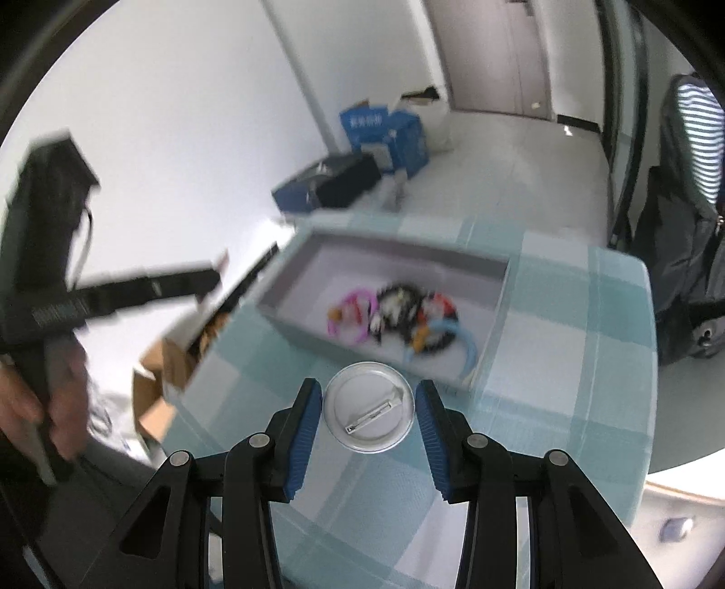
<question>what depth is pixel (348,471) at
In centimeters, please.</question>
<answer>18.3 cm</answer>
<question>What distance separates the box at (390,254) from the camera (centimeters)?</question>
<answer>23.4 cm</answer>
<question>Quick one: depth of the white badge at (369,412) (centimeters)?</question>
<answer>11.8 cm</answer>
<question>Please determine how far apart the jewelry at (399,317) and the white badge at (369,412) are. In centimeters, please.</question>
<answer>11.9 cm</answer>
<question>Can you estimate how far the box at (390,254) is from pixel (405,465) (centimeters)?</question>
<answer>16.8 cm</answer>
